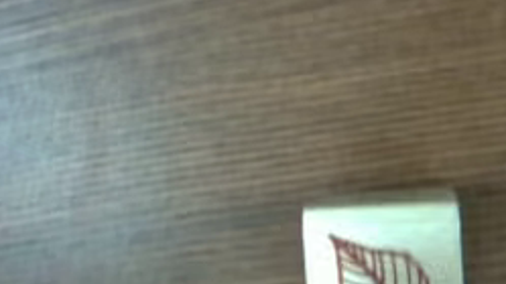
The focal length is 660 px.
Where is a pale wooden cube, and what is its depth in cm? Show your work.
Pixel: (383, 238)
Edge pixels: (307, 278), (462, 269)
Apparent size = sqrt((462 - 307)^2 + (278 - 269)^2) = 155 px
Real size: about 3.0 cm
Distance = focal length * real size / apparent size = 660 * 3.0 / 155 = 12.8 cm
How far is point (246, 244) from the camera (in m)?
0.17
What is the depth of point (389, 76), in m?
0.16
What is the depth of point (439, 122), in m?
0.15
